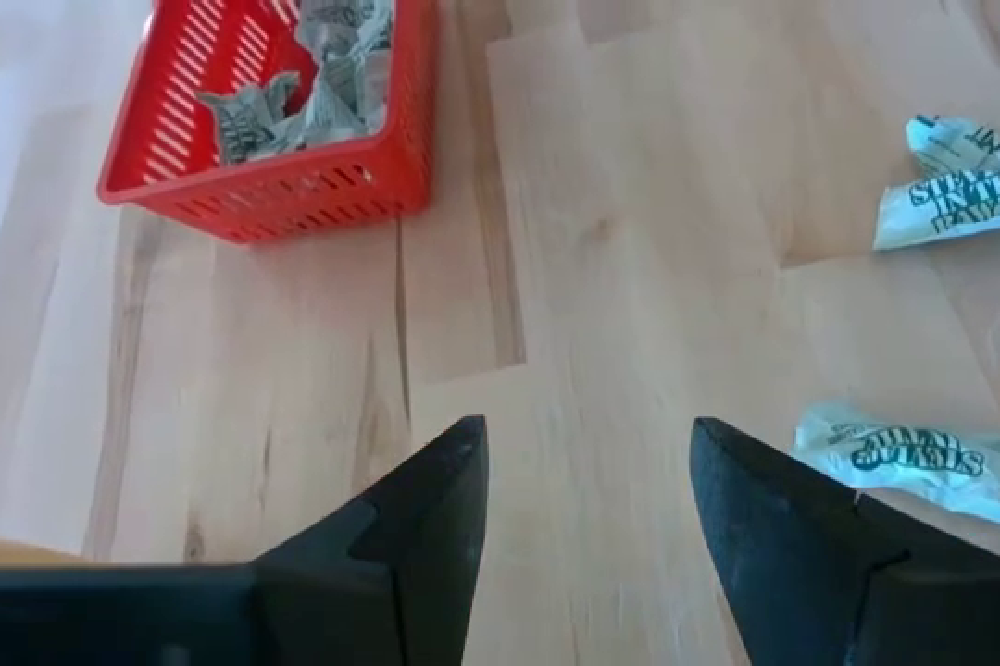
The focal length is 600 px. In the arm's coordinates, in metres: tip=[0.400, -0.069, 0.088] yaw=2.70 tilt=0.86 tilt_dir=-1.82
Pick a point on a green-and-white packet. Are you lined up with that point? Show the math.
Green-and-white packet: at (952, 468)
Going straight down, the gripper lands at: (630, 526)
Gap right in the picture ≈ 0.084 m
Gap up in the picture ≈ 0.008 m
Picture right, in the arm's axes = (cos(yaw), sin(yaw)) = (cos(2.70), sin(2.70)) = (-0.904, 0.427)
Picture up, in the arm's axes = (-sin(yaw), cos(yaw)) = (-0.427, -0.904)
Move = gap right × picture right + gap up × picture up = 0.084 × (-0.904, 0.427) + 0.008 × (-0.427, -0.904) = (-0.079, 0.029) m
Target = tip + move = (0.400, -0.069) + (-0.079, 0.029) = (0.321, -0.040) m
Length of the move = √((-0.079)² + 0.029²) = 0.084 m
Lined up (within 0.02 m)? 0.084 ≥ 0.02, so no
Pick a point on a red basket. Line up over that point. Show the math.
Red basket: at (221, 45)
Going straight down, the gripper lands at: (630, 526)
Gap right in the picture ≈ -0.161 m
Gap up in the picture ≈ 0.204 m
Picture right, in the arm's axes = (cos(yaw), sin(yaw)) = (cos(2.70), sin(2.70)) = (-0.904, 0.427)
Picture up, in the arm's axes = (-sin(yaw), cos(yaw)) = (-0.427, -0.904)
Move = gap right × picture right + gap up × picture up = -0.161 × (-0.904, 0.427) + 0.204 × (-0.427, -0.904) = (0.058, -0.253) m
Target = tip + move = (0.400, -0.069) + (0.058, -0.253) = (0.458, -0.322) m
Length of the move = √(0.058² + (-0.253)²) = 0.260 m
Lined up to begin with (within 0.02 m)? 0.260 ≥ 0.02, so no
